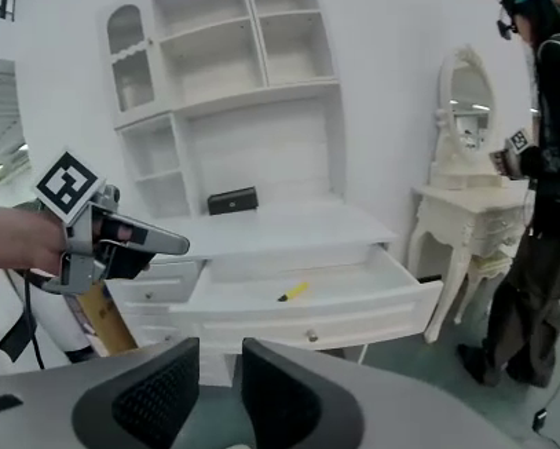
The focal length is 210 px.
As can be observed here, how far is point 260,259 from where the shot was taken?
644 millimetres

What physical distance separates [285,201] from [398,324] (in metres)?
0.736

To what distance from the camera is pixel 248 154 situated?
1031 mm

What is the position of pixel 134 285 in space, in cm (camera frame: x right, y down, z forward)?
(-49.0, 20.9, 57.5)

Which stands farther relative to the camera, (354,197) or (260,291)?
(354,197)

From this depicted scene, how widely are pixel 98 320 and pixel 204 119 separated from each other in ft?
3.500

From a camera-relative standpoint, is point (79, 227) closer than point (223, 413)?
Yes

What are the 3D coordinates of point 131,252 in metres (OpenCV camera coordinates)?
(-0.192, 0.035, 0.225)

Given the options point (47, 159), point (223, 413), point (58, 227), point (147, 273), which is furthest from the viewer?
point (47, 159)

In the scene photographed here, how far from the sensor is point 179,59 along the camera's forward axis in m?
0.823

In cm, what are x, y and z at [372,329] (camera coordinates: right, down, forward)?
(21.2, 22.4, 42.8)

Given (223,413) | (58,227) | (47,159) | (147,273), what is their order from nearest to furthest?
1. (58,227)
2. (147,273)
3. (223,413)
4. (47,159)

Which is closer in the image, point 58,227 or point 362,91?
point 58,227

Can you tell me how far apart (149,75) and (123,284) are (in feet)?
2.888

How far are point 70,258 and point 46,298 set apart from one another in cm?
98.1

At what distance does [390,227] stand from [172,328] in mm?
1268

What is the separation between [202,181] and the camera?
1043 mm

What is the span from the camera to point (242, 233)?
27.89 inches

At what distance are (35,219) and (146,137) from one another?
3.406 feet

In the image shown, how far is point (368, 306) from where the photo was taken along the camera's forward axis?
0.403 meters

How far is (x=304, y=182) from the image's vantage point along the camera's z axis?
110.9cm

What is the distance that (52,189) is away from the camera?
130 millimetres

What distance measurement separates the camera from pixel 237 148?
3.328ft
